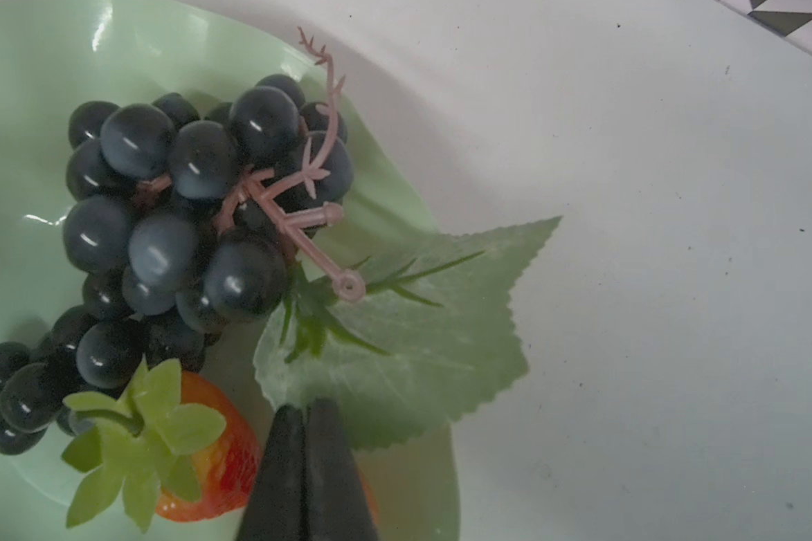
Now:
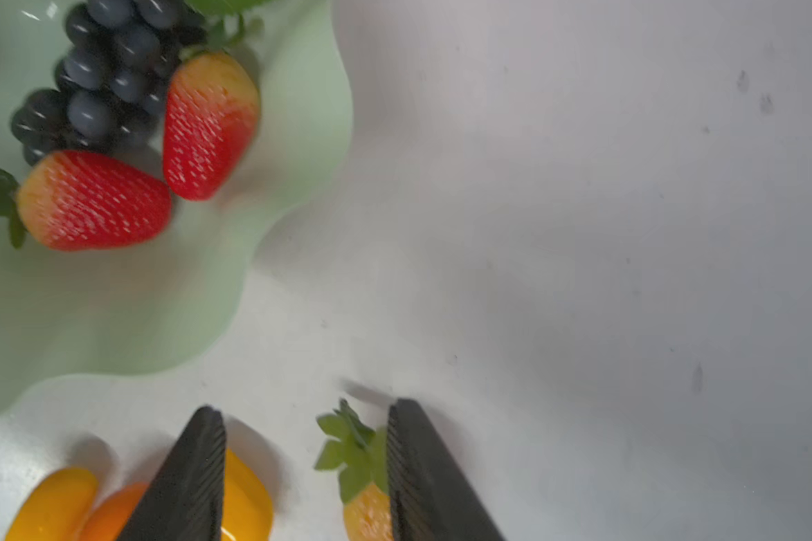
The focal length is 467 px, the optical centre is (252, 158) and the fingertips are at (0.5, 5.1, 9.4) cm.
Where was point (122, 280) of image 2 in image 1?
out of view
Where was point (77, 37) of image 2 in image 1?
[100, 306]
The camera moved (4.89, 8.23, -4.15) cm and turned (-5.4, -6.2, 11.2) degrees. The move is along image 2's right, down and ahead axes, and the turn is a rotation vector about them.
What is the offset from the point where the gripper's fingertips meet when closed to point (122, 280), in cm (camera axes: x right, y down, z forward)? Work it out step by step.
Match in image 1: out of view, so can't triangulate
Depth ≈ 18.3 cm
Right of the camera ≈ -5.1 cm
Down from the camera ≈ 4.5 cm
From the fingertips = (right, down, depth) - fingertips = (-5.1, 4.5, 18.3) - (0.5, 5.1, 9.4) = (-5.6, -0.6, 8.9) cm
Is that point where the fingertips would close? no
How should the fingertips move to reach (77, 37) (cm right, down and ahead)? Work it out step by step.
Match in image 1: (100, 306)
Lens distortion: small
Without the rotation = (100, 306) rotated by (5.4, 6.2, -11.2) degrees = (183, 276)
Parallax in y = 276 - 37 = 239 px
Pixels from centre = 276 - 158 = 118 px
Depth = (focal length × move down - pixels from centre × move ahead) / parallax = (467 × 8.23 - 118 × (-4.15)) / 239 = (3843.41 - (-489.7)) / 239 = 4333.11 / 239 = 18.1 cm
Right of the camera ≈ -6.8 cm
Down from the camera ≈ -4.4 cm
From the fingertips = (right, down, depth) - fingertips = (-6.8, -4.4, 18.1) - (0.5, 5.1, 9.4) = (-7.3, -9.5, 8.7) cm
Is that point where the fingertips would close? no
